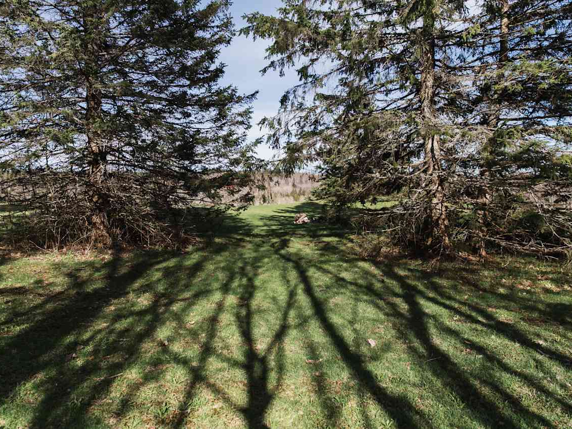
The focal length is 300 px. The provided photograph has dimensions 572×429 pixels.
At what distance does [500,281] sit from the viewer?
6488 mm

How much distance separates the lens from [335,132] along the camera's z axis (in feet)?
29.1

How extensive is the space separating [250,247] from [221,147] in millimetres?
3429

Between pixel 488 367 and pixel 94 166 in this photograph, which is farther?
pixel 94 166

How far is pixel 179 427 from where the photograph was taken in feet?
9.15

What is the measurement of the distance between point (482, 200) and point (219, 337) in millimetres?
6651

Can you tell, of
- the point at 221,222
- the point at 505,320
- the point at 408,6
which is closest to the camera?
the point at 505,320

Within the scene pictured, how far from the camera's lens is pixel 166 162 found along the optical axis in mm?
8751

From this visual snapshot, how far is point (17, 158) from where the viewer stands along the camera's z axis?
21.6 ft

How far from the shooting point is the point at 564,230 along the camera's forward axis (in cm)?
708

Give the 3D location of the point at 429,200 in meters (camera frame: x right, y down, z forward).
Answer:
(3.54, -0.35, 7.43)

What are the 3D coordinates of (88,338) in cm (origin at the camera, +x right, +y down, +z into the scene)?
(-274, 172, 421)

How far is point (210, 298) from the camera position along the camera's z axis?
5879 millimetres

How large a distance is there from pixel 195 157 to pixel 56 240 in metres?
4.54

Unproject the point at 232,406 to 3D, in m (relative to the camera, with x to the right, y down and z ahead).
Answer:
(-0.55, 1.95, 3.07)

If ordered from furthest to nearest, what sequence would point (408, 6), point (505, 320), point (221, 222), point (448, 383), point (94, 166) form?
1. point (221, 222)
2. point (94, 166)
3. point (408, 6)
4. point (505, 320)
5. point (448, 383)

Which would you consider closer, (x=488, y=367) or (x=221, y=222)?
(x=488, y=367)

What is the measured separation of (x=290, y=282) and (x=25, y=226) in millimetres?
7501

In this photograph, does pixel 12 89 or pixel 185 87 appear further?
pixel 185 87

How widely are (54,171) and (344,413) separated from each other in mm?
8434

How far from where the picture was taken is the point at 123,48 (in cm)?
843

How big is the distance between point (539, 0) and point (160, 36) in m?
9.46

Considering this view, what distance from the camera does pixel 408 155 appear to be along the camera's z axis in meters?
9.18
